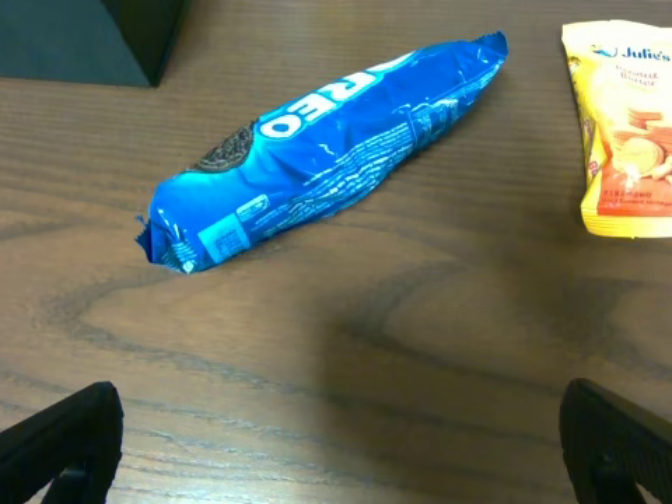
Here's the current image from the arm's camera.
1. What's the z-distance of the spot at <665, 42> from the camera? Give it in cm. Round it. Return JSON.
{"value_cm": 23}
2. camera distance: the spot at <363, 63> less than the spot at <265, 368>? Return JSON.
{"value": false}
3. From the camera, how far is the spot at <296, 53>? Give it in cm. Round it. Return JSON.
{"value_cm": 26}
4. Is the distance from the camera to the spot at <167, 160> greater than the distance to the spot at <251, 209>? Return JSON.
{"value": true}
5. depth from camera for the spot at <440, 140>
Give it in cm. Round it. Return JSON.
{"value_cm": 23}
6. How much distance lies between the spot at <296, 53> and the spot at <167, 160>, point to point? Give it in cm. Round it. Return JSON.
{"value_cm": 10}
